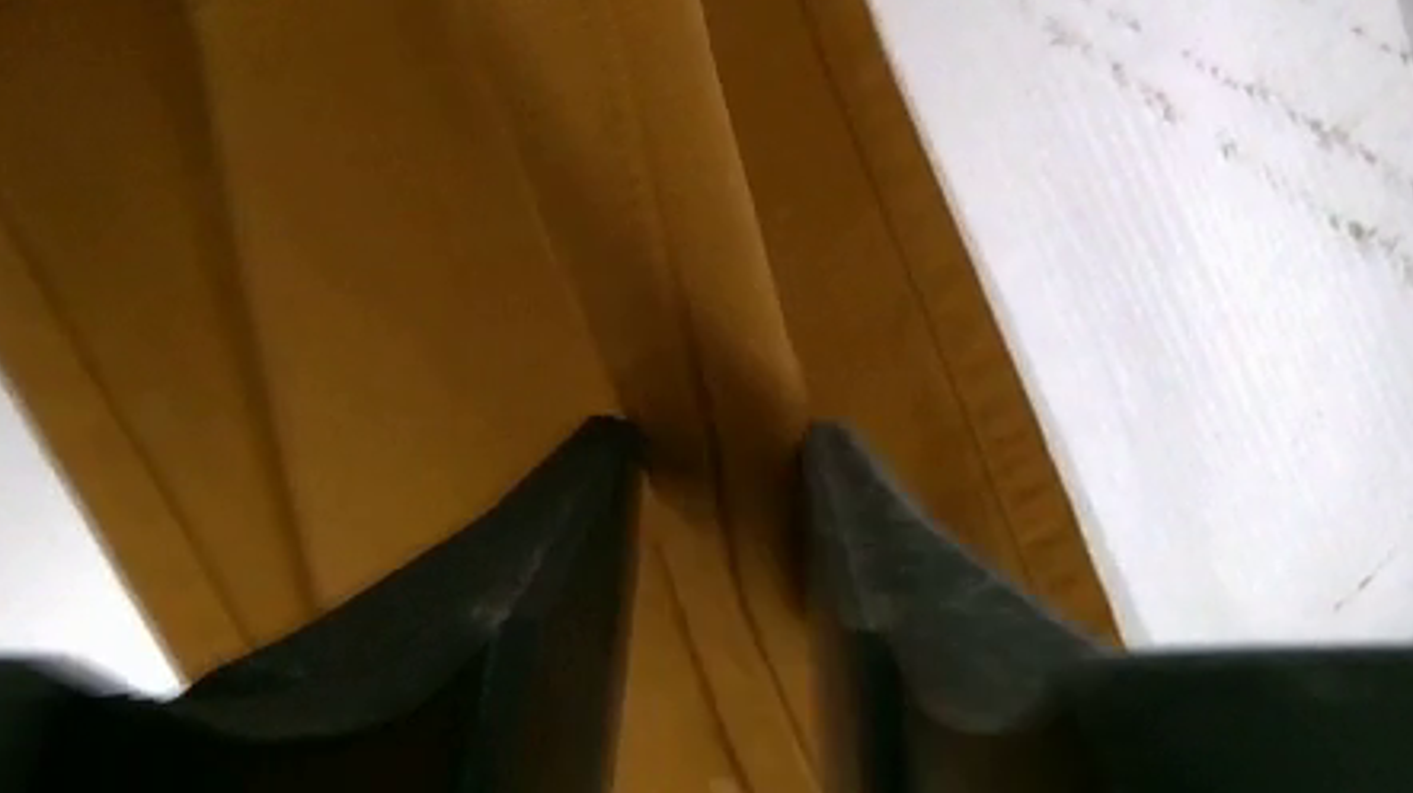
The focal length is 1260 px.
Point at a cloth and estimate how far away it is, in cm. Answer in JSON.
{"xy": [190, 110], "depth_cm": 22.8}
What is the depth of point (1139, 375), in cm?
29.9
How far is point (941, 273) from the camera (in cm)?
27.5
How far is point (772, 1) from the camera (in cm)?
25.4
